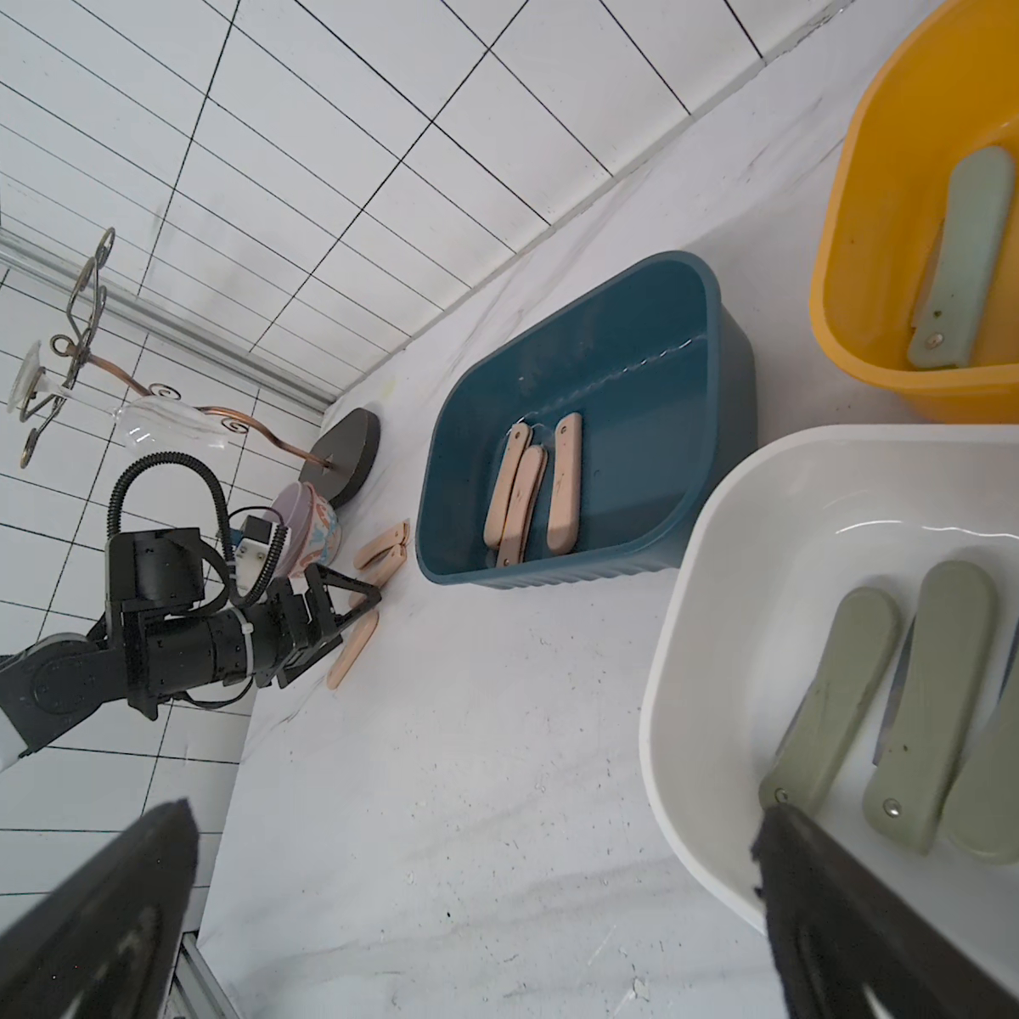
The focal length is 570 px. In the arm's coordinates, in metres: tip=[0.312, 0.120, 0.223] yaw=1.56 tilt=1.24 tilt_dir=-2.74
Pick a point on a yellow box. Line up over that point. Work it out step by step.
Yellow box: at (1009, 72)
Where the gripper would land: (909, 884)
Offset right in the picture ≈ 0.146 m
Offset up in the picture ≈ 0.263 m
Picture right, in the arm's axes = (cos(yaw), sin(yaw)) = (cos(1.56), sin(1.56)) = (0.011, 1.000)
Picture up, in the arm's axes = (-sin(yaw), cos(yaw)) = (-1.000, 0.011)
Move = offset right × picture right + offset up × picture up = 0.146 × (0.011, 1.000) + 0.263 × (-1.000, 0.011) = (-0.261, 0.149) m
Goal = tip + move = (0.312, 0.120) + (-0.261, 0.149) = (0.051, 0.269) m
Length of the move = √((-0.261)² + 0.149²) = 0.301 m
Already lined up (within 0.02 m)? 0.301 ≥ 0.02, so no
